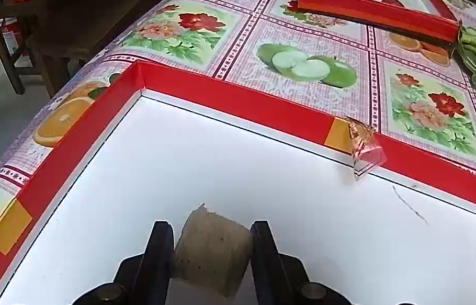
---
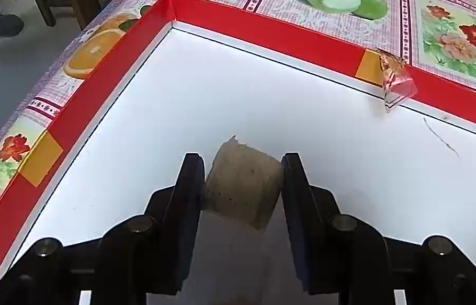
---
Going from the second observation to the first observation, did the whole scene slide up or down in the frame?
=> Down.
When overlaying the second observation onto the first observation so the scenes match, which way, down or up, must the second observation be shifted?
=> Down.
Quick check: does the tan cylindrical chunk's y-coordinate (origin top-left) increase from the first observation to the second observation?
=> No.
